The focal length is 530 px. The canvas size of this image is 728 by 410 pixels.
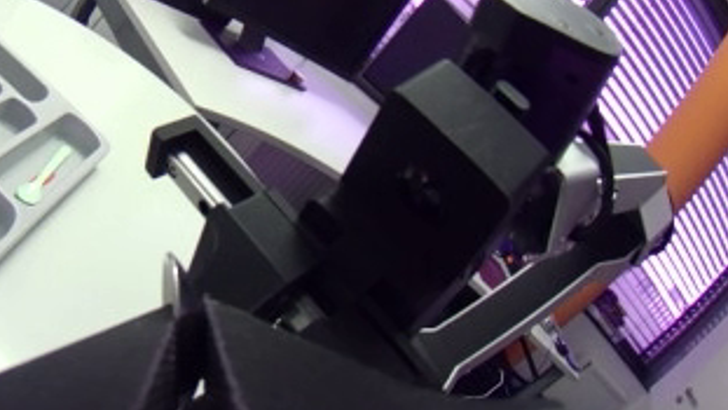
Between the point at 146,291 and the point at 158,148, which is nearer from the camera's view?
the point at 158,148

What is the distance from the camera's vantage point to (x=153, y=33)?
3.445 feet

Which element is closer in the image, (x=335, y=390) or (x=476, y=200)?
(x=335, y=390)

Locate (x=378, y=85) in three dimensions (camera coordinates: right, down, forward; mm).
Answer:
(57, -394, 1756)

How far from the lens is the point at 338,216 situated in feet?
0.52

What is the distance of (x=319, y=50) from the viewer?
4.963ft

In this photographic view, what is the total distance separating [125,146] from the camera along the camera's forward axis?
25.50 inches

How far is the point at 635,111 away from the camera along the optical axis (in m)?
2.55

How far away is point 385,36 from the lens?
5.485 feet

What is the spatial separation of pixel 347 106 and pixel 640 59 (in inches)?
66.43

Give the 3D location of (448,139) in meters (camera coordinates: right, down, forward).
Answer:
(0.021, -0.015, 0.128)

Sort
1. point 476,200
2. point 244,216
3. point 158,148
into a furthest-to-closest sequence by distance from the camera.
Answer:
1. point 158,148
2. point 244,216
3. point 476,200

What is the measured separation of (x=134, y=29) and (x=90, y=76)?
1.599ft

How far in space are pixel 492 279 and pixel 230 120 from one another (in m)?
1.08

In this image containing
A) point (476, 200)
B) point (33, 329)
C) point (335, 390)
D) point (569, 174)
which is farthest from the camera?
point (33, 329)

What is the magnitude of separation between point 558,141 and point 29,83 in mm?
571

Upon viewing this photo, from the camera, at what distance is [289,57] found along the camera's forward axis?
70.23 inches

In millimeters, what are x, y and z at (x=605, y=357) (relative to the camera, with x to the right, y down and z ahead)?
(1641, 957, 3134)

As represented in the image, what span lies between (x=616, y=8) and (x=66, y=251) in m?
2.72

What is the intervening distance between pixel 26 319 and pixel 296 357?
39.0 centimetres

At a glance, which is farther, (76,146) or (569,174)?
(76,146)

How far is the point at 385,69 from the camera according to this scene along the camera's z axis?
67.89 inches

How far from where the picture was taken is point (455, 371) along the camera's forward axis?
0.43 metres
